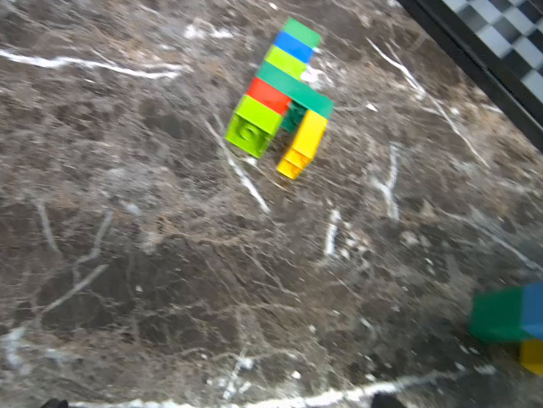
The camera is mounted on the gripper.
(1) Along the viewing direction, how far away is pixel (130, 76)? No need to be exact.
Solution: Around 25 cm.
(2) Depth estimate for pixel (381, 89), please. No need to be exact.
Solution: Around 36 cm.
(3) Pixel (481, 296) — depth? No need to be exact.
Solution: Around 29 cm.
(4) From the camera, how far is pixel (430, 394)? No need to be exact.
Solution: Around 25 cm.
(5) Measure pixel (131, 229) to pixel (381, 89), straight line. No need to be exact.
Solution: Around 27 cm.
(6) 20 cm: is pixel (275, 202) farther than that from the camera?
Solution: Yes.
